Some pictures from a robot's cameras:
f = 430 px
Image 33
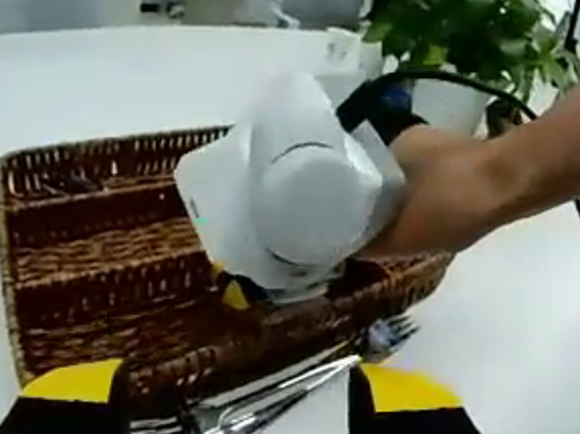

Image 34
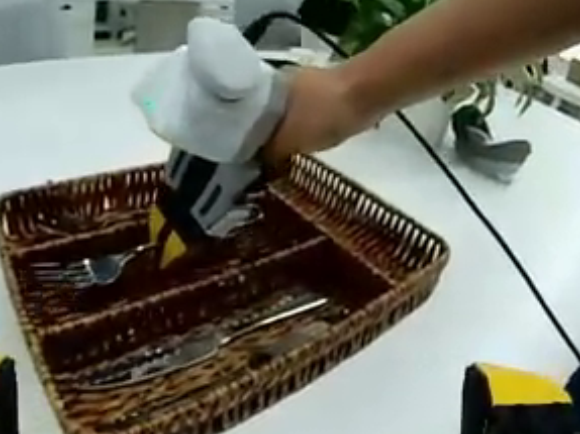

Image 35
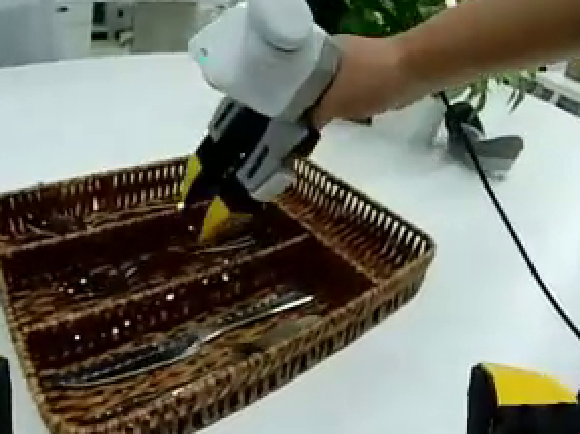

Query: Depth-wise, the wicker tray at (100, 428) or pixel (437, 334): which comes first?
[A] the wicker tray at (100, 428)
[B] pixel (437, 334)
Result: A
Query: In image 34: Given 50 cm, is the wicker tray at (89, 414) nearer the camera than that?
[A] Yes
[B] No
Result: A
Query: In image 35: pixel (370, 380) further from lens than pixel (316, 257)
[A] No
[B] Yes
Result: A
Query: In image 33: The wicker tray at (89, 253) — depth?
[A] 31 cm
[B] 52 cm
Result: A
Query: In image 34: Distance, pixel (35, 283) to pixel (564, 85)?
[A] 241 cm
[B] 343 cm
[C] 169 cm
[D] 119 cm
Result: B
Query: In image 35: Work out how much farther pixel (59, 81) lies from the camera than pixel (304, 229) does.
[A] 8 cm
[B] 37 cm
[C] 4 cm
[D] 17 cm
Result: B
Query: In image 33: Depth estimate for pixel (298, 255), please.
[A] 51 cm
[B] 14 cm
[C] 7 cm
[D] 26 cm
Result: B
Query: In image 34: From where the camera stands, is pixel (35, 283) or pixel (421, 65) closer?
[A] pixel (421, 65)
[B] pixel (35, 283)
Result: A
